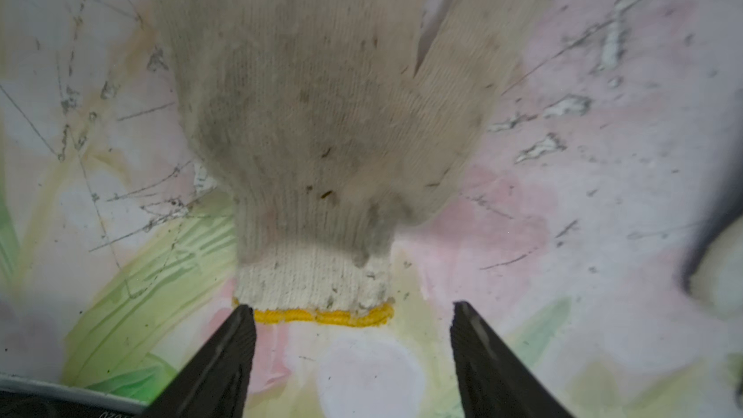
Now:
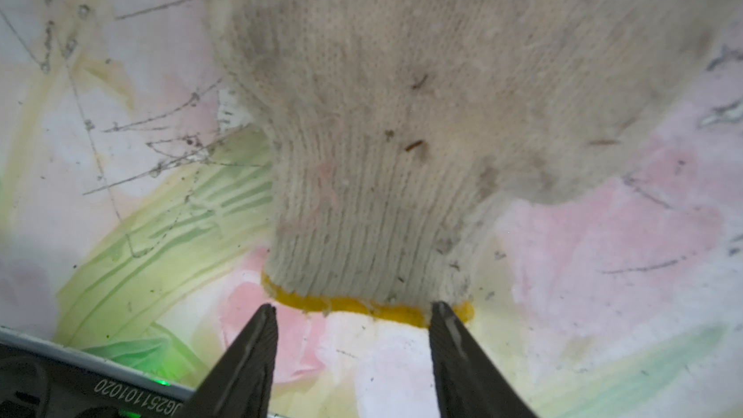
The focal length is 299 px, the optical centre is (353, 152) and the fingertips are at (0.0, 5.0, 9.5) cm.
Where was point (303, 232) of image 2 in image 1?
[259, 262]
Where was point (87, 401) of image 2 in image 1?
out of view
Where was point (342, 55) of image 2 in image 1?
[271, 142]
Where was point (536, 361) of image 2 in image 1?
[449, 345]
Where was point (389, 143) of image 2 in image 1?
[310, 194]
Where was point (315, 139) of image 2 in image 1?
[261, 195]
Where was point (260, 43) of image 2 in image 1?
[218, 139]
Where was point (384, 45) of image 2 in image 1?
[299, 132]
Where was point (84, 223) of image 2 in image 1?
[89, 274]
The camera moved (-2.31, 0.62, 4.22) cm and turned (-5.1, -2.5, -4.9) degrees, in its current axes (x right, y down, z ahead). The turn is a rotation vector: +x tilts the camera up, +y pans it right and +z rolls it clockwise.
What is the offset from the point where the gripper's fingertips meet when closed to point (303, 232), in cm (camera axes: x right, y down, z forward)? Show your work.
In image 1: (259, 262)
Lens distortion: small
Corrected for the turn = (259, 262) rotated by (5.1, 2.5, 4.9) degrees = (268, 224)
Parallax in x = 268 - 303 = -35 px
Pixels from centre = 268 - 353 = -85 px
Depth = (focal length · move right - pixels from centre · move ahead) / parallax = (299 · (-2.31) - (-85) · 4.22) / (-35) = (-690.69 - (-358.7)) / (-35) = -331.99 / (-35) = 9.5 cm
Right of the camera = (x - centre x) · depth / focal length = (303 - 353) · 9.5 / 299 = -1.6 cm
Down from the camera = (y - centre y) · depth / focal length = (232 - 152) · 9.5 / 299 = 2.5 cm
From the fingertips = (right, down, depth) - fingertips = (-1.6, 2.5, 9.5) - (0.0, 5.0, 9.5) = (-1.6, -2.5, 0.0) cm
Between the fingers? no
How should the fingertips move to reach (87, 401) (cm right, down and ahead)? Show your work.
In image 1: out of view, so can't triangulate
Estimated depth ≈ 14.6 cm
Right of the camera ≈ -13.0 cm
Down from the camera ≈ 11.4 cm
From the fingertips = (right, down, depth) - fingertips = (-13.0, 11.4, 14.6) - (0.0, 5.0, 9.5) = (-13.0, 6.4, 5.1) cm
Between the fingers? no
